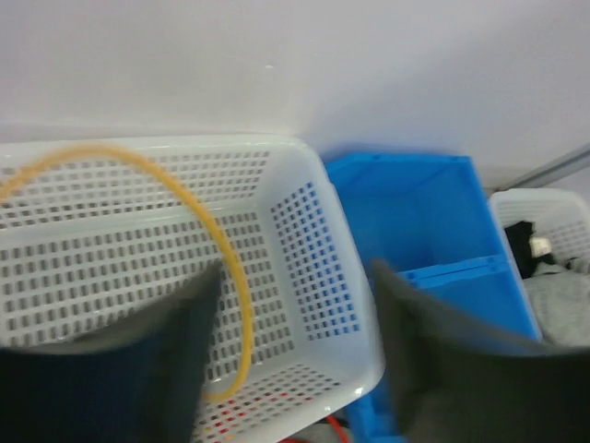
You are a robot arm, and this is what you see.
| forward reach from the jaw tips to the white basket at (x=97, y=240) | 13.5 cm |
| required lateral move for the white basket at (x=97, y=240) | Left |
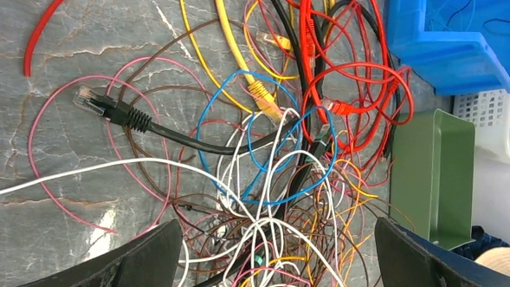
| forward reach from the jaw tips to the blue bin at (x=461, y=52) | 31.8 cm |
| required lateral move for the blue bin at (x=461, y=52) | Right |
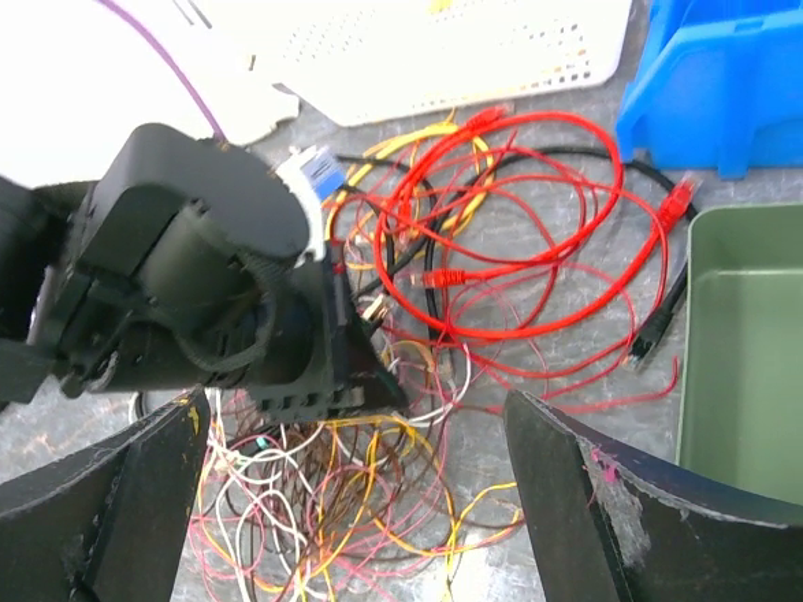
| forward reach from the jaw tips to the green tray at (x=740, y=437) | 5.5 cm |
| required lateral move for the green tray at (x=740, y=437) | Right |
